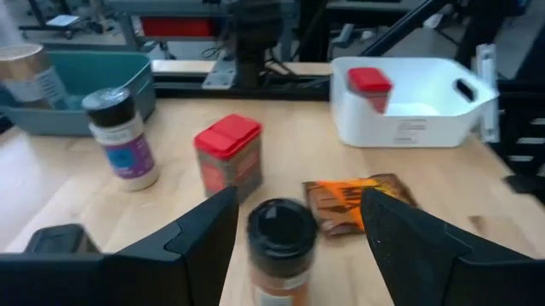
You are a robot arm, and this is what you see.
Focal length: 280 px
Input: Looking down the gripper's axis, how far ahead of the tips is the black-lidded spice jar @ 281,238 in millimeters? Just the number.
Output: 35
Input: Lateral shift needed to align the end effector with the black-lidded spice jar @ 281,238 in millimeters?
Output: left: 6
Input: Going by the picture from the wrist, should the gripper shift up or shift down to point at the black-lidded spice jar @ 281,238?
Output: down
